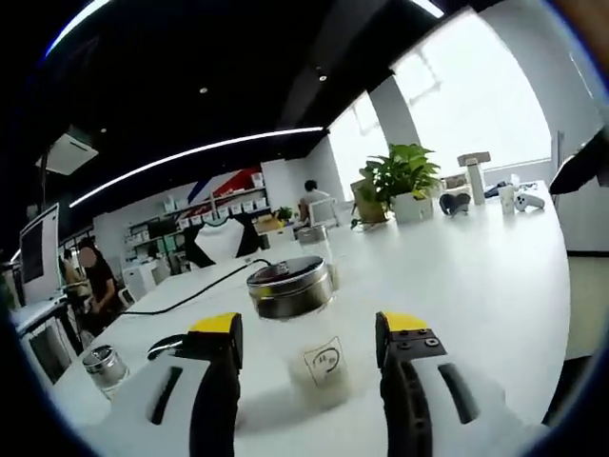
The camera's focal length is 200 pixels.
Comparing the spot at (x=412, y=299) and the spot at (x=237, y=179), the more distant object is the spot at (x=237, y=179).
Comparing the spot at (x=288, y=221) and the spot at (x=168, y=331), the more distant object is the spot at (x=288, y=221).
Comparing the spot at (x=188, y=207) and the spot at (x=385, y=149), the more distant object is the spot at (x=188, y=207).
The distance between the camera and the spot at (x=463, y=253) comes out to 1.0 feet.
